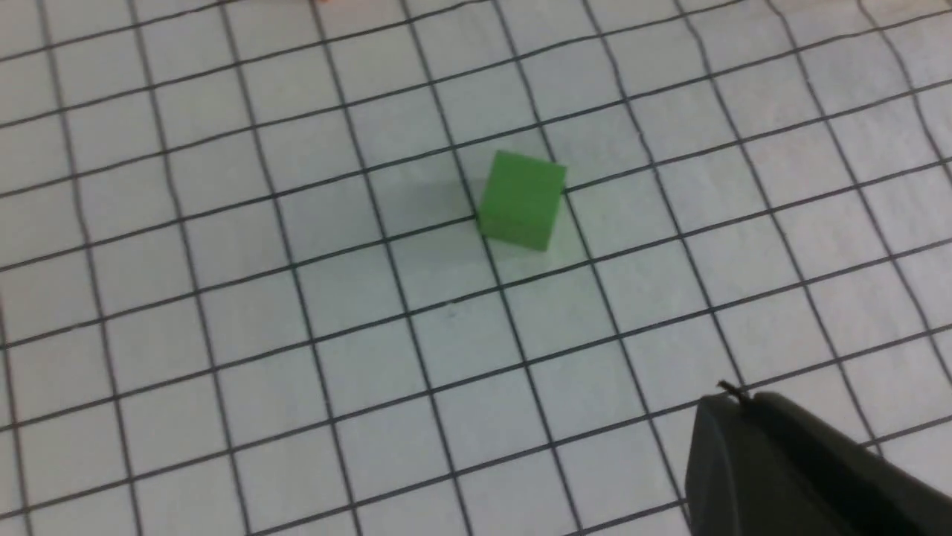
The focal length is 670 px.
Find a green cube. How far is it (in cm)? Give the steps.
Location: (526, 179)
Edge pixels: (510, 242), (531, 157)
Apparent size = √((531 - 510)² + (242 - 157)²) = 88 px
True size ≈ 4.3 cm
Depth = focal length · true size / apparent size = 670 · 4.3 / 88 = 32.7 cm
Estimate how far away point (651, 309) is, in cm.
32.8
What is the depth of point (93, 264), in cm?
34.2
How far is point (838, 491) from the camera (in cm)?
8.9
